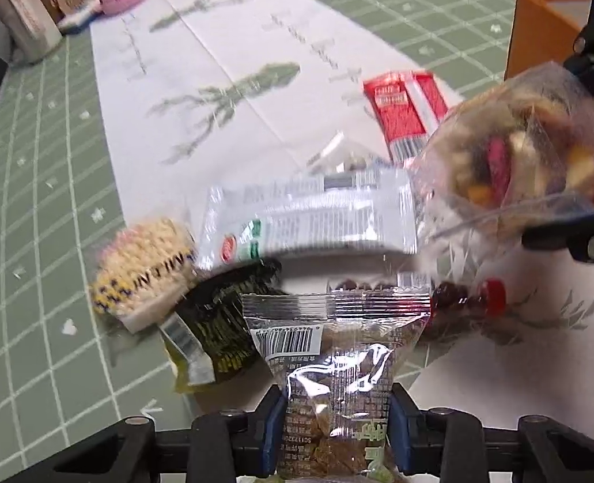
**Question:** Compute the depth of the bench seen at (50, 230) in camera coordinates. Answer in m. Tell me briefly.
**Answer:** About 0.353m from the camera.

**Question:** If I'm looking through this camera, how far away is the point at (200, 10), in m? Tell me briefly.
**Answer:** Approximately 0.540m.

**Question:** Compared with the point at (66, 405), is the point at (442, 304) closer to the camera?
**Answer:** yes

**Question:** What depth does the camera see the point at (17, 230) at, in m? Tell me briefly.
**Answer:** Depth: 0.369m.

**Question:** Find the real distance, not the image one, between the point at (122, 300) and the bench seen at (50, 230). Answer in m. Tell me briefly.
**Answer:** Looks like 0.156m.

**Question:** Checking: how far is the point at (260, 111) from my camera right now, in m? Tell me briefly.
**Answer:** Somewhere near 0.367m.

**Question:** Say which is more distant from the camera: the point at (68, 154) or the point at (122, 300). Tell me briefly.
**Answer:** Farther: the point at (68, 154)

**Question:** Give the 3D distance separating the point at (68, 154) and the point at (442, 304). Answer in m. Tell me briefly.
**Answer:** Best guess: 0.401m.

